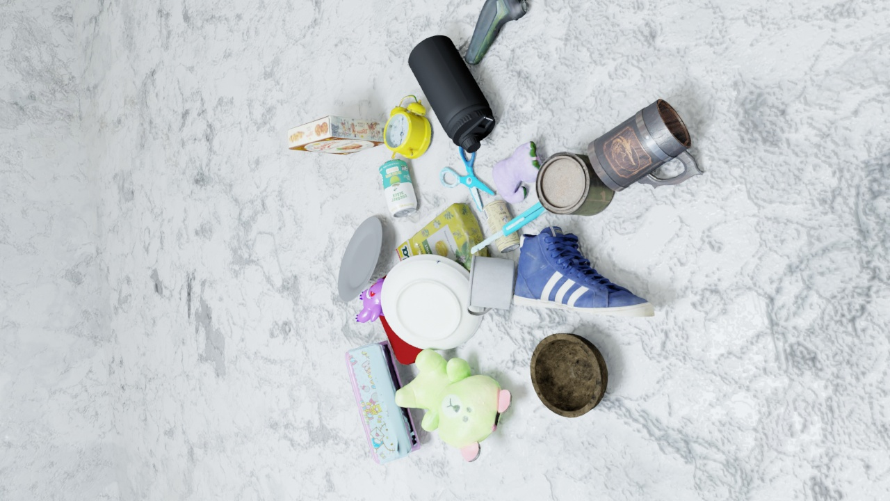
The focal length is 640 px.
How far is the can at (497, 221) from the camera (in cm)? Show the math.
Opposite edges: (495, 199), (510, 251)
Actual span ≈ 8.8 cm
Span in the image = √((510 - 495)² + (251 - 199)²) = 54 px
Depth = focal length · actual span / span in the image = 640 · 8.8 / 54 = 104.3 cm
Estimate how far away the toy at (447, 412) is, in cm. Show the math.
Opposite edges: (418, 355), (505, 411)
Actual span ≈ 17.7 cm
Span in the image = √((505 - 418)² + (411 - 355)²) = 103 px
Depth = focal length · actual span / span in the image = 640 · 17.7 / 103 = 110.0 cm
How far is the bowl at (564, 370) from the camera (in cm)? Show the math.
Opposite edges: (568, 333), (568, 417)
Actual span ≈ 12.3 cm
Span in the image = 417 - 333 = 84 px
Depth = focal length · actual span / span in the image = 640 · 12.3 / 84 = 93.7 cm
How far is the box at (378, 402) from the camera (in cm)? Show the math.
Opposite edges: (362, 346), (398, 458)
Actual span ≈ 22.0 cm
Span in the image = √((398 - 362)² + (458 - 346)²) = 118 px
Depth = focal length · actual span / span in the image = 640 · 22.0 / 118 = 119.3 cm
